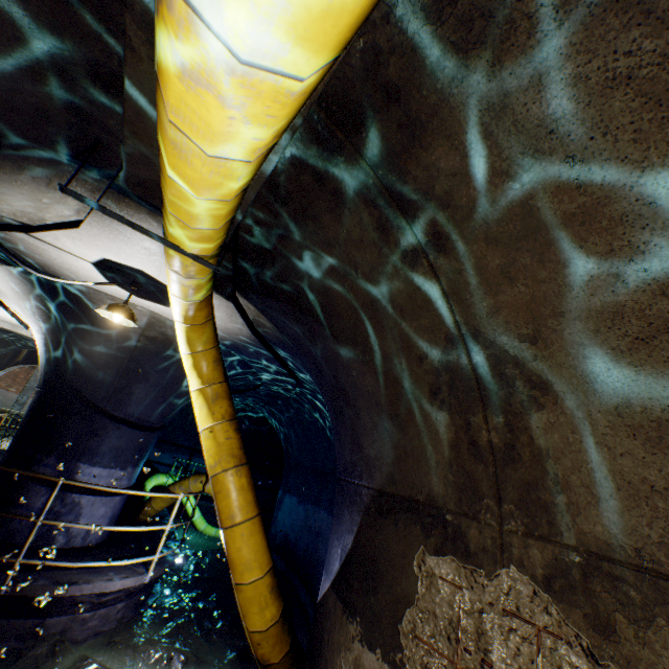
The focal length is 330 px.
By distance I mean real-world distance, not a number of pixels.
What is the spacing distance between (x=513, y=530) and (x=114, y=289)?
205 inches

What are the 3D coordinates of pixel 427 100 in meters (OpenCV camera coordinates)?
(0.39, -0.99, 1.42)

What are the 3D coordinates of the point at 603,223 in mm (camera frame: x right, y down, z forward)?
(1021, -422, 1269)

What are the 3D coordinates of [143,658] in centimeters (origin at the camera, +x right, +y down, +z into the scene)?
(-270, 457, 473)

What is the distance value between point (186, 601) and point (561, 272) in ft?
27.8

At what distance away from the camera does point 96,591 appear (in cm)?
472

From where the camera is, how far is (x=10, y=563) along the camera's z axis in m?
4.58

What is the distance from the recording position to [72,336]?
18.9 ft

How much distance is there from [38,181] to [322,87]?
270 cm

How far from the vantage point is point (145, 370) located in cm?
611

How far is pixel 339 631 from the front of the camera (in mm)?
2578

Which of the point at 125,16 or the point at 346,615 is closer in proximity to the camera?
the point at 125,16

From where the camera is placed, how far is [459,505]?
202cm

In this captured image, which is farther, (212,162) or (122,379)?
(122,379)

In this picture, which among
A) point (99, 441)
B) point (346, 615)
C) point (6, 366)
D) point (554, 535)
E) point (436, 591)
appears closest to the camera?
point (554, 535)

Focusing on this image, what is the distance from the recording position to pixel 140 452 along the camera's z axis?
21.9 ft

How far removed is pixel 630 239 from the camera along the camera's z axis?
1229 mm

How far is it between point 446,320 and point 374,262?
1.95 ft

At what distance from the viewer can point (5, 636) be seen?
420 centimetres

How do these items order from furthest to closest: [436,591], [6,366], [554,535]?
[6,366]
[436,591]
[554,535]

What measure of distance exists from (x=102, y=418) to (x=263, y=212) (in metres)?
5.58

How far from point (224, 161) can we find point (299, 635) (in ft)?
26.4

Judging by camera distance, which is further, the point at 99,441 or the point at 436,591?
the point at 99,441
